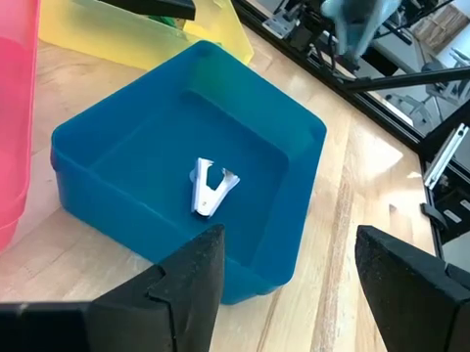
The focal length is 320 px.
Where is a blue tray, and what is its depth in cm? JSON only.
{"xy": [201, 110], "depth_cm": 39.7}
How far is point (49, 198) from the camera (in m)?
0.238
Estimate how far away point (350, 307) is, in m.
0.321
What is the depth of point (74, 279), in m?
0.213
